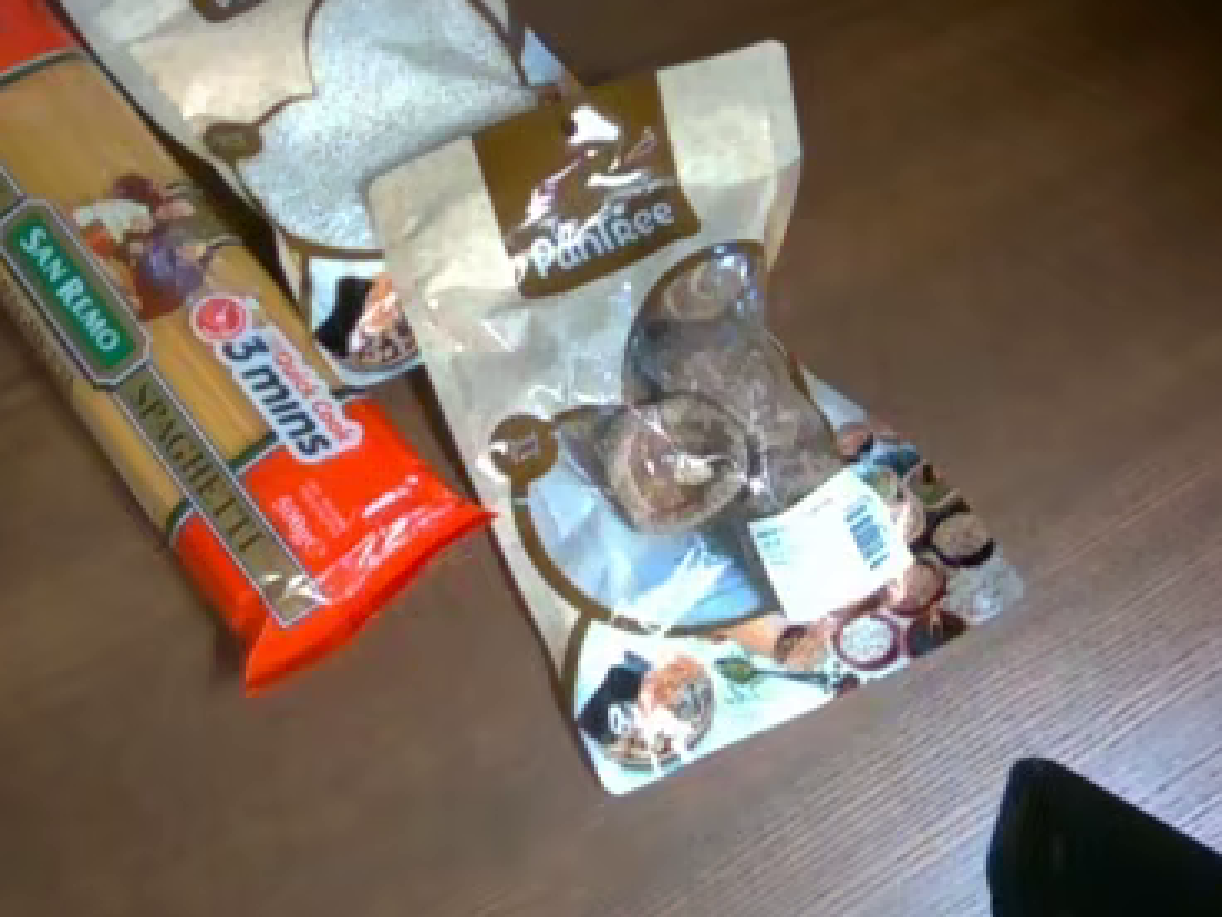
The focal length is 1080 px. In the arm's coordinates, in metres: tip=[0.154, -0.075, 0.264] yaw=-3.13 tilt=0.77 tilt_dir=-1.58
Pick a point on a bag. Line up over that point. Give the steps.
Bag: at (748, 549)
Where the gripper would land: (449, 807)
Offset right in the image ≈ 0.103 m
Offset up in the image ≈ 0.086 m
Image right, in the arm's axes = (cos(yaw), sin(yaw)) = (cos(-3.13), sin(-3.13)) = (-1.000, -0.012)
Image up, in the arm's axes = (-sin(yaw), cos(yaw)) = (0.012, -1.000)
Move = offset right * image right + offset up * image up = 0.103 * (-1.000, -0.012) + 0.086 * (0.012, -1.000) = (-0.102, -0.087) m
Target = tip + move = (0.154, -0.075) + (-0.102, -0.087) = (0.052, -0.162) m
Distance to move = sqrt((-0.102)^2 + (-0.087)^2) = 0.134 m
Lined up to begin with (within 0.02 m)? 0.134 >= 0.02, so no
